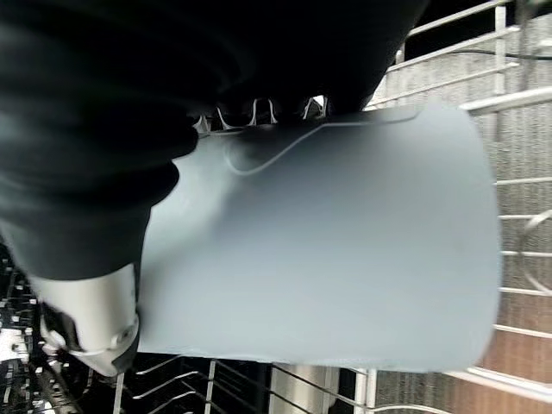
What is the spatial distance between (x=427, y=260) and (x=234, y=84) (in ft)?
0.241

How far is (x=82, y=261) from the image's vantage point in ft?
0.214

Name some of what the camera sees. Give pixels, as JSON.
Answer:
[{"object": "grey cup", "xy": [328, 250]}]

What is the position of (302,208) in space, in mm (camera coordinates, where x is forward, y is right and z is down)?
(88, 13, -4)

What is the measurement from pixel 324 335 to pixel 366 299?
18mm

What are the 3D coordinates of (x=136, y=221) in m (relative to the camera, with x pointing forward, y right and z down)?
(0.064, -0.029, 0.000)

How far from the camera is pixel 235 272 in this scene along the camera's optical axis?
90 mm

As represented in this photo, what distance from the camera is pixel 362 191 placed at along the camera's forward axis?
0.086m

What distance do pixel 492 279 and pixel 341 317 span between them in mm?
43

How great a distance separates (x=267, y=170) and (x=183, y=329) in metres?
0.064

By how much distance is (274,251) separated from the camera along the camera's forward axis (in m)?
0.087

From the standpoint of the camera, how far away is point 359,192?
86mm

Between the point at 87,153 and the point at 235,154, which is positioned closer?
the point at 87,153

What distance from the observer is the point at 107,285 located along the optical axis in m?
0.073

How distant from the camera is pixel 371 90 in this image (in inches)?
3.50

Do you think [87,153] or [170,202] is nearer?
[87,153]

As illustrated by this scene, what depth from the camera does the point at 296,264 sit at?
86 mm

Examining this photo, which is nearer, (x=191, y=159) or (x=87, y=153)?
(x=87, y=153)
